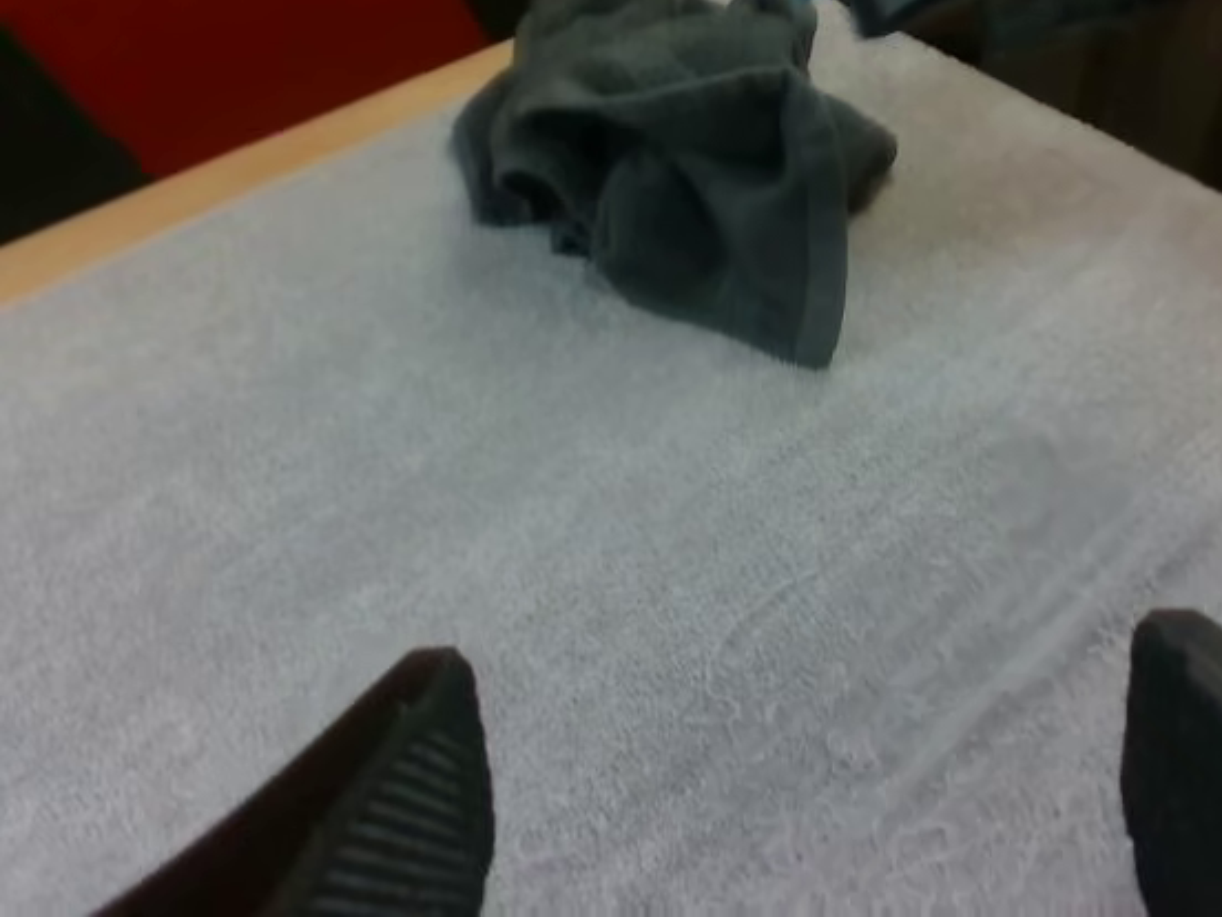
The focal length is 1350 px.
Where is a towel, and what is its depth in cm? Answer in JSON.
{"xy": [656, 125], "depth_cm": 55.3}
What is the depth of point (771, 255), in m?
0.54
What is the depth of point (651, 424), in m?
0.49
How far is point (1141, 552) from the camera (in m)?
0.47
